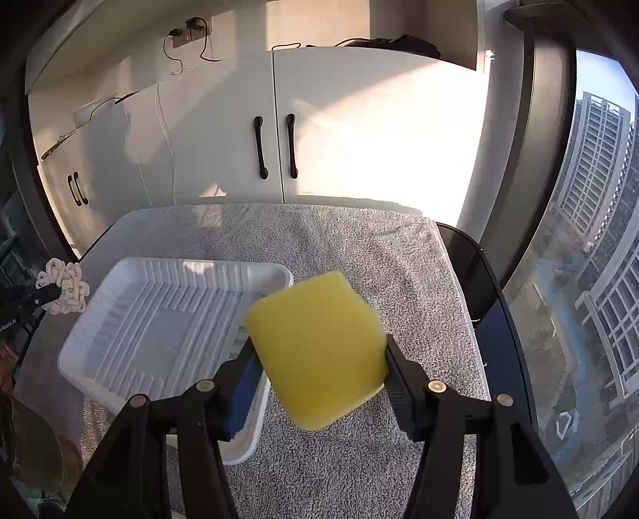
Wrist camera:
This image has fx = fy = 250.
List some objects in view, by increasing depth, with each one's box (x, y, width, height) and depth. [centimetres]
- gray towel: [78, 204, 411, 315], 14.5 cm
- white plastic tray: [58, 258, 235, 207], 23.1 cm
- white cabinet: [274, 48, 214, 177], 37.3 cm
- white cabinet: [159, 53, 124, 152], 37.5 cm

